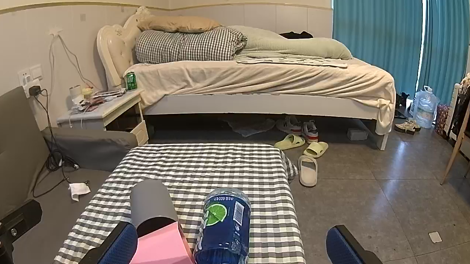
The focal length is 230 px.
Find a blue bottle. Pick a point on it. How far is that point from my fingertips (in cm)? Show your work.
Where the fingertips would meet: pixel (234, 221), depth: about 12.9 cm
Blue bottle: pixel (221, 251), depth: about 25.2 cm
Ahead = object depth - fingertip depth = 25.2 - 12.9 = 12.3 cm
Right of the fingertips: about -1.3 cm
Down from the fingertips: about 7.2 cm
Straight-line distance = sqrt(ahead^2 + right^2 + down^2) = sqrt(12.3^2 + (-1.3)^2 + 7.2^2) = 14.3 cm
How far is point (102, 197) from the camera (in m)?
0.413
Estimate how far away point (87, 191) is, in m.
0.725
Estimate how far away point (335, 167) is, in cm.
136.6
